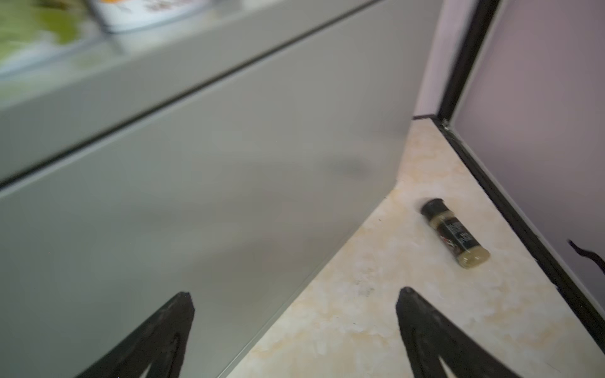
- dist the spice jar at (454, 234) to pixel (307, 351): 278 mm
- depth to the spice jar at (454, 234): 333 mm
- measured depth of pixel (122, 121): 91 mm
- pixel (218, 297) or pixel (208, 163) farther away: Pixel (218, 297)
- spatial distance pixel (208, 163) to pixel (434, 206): 385 mm
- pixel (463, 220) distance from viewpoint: 378 mm
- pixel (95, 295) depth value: 119 mm
